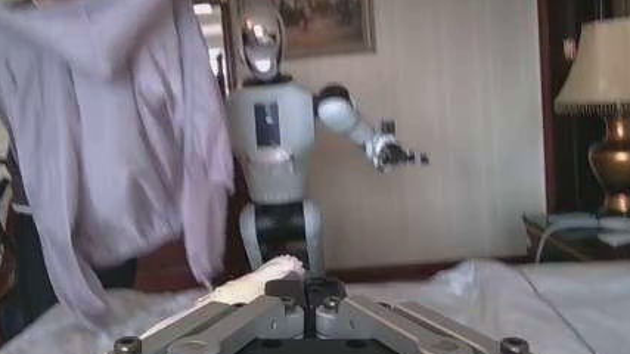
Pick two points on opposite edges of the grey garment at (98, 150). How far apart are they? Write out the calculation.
Real size ≈ 47.6 cm
Endpoints: (22, 173), (223, 114)
Size in the image = √((223 - 22)² + (173 - 114)²) = 209 px
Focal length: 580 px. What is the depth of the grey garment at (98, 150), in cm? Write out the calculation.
Distance from the camera = focal length × real size / size in the image = 580 × 47.6 / 209 = 132.1 cm
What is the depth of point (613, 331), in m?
1.07
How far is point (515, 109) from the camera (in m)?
3.44
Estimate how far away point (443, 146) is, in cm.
350.4
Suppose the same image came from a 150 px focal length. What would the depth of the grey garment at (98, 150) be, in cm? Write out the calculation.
Distance from the camera = focal length × real size / size in the image = 150 × 47.6 / 209 = 34.2 cm
